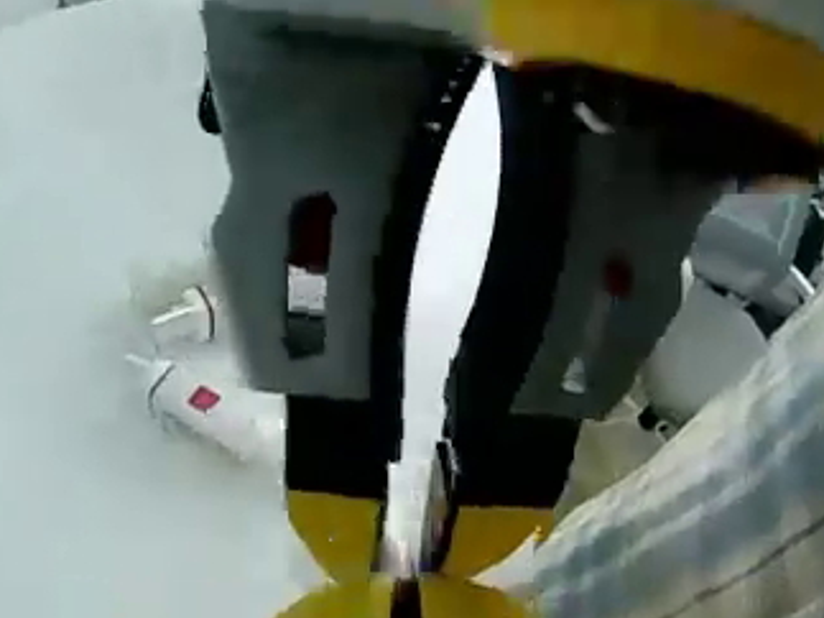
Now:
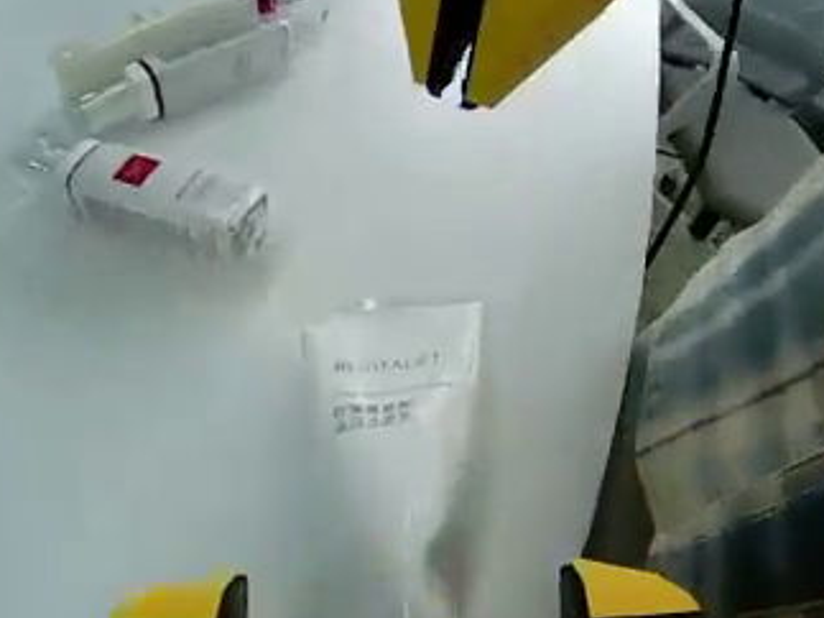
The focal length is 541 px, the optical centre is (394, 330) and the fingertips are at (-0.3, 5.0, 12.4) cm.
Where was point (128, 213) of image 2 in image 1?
[196, 432]
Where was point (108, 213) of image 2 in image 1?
[179, 423]
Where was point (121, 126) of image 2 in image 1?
[181, 340]
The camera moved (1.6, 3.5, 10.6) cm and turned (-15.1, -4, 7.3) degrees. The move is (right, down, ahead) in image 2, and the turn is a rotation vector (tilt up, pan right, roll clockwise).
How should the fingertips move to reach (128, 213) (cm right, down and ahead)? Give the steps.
In image 1: (196, 432)
Lens distortion: too large to triangulate
Estimated depth ≈ 18.5 cm
Right of the camera ≈ -10.2 cm
Down from the camera ≈ -4.5 cm
From the fingertips = (right, down, depth) - fingertips = (-10.2, -4.5, 18.5) - (-0.3, 5.0, 12.4) = (-9.9, -9.5, 6.1) cm
Between the fingers? no
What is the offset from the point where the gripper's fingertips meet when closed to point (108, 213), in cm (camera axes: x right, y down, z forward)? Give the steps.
In image 1: (179, 423)
Lens distortion: too large to triangulate
Estimated depth ≈ 18.9 cm
Right of the camera ≈ -11.4 cm
Down from the camera ≈ -4.7 cm
From the fingertips = (right, down, depth) - fingertips = (-11.4, -4.7, 18.9) - (-0.3, 5.0, 12.4) = (-11.1, -9.7, 6.5) cm
Between the fingers? no
